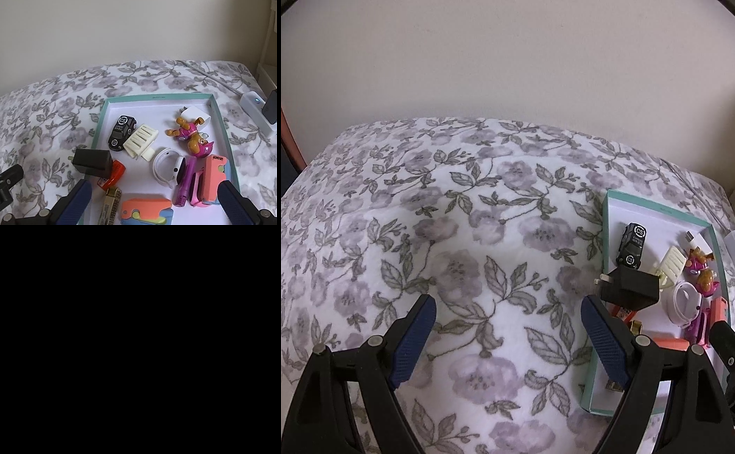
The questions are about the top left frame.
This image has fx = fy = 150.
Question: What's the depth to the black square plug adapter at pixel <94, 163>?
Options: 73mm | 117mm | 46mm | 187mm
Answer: 187mm

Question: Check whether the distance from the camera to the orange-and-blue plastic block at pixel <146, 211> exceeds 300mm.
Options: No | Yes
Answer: No

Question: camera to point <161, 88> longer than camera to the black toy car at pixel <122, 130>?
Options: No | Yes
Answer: Yes

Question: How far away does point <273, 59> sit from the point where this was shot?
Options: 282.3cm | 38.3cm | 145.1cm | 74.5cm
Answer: 38.3cm

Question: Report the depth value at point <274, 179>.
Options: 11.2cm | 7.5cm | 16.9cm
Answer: 16.9cm

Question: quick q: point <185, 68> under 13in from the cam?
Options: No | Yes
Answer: No

